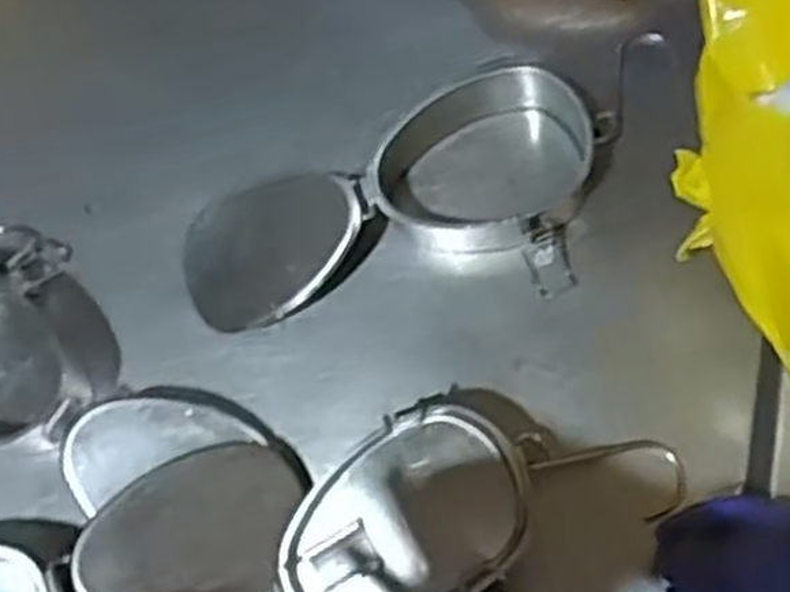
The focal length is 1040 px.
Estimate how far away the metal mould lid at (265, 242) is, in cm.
77.7
